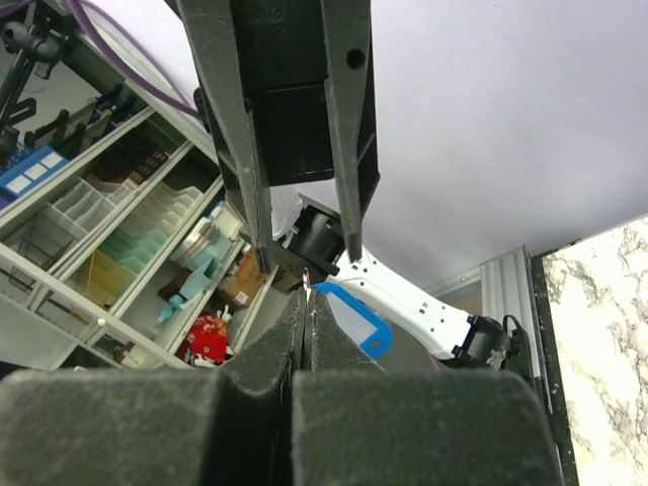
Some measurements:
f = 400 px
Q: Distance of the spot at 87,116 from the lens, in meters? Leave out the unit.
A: 2.459
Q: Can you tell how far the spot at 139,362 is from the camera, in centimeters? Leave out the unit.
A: 210.9
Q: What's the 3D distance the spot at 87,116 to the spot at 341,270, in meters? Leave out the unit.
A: 2.599
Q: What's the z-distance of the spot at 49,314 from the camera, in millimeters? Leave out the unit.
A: 2095
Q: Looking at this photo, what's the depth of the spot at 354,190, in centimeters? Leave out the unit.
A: 15.8
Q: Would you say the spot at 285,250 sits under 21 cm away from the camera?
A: no
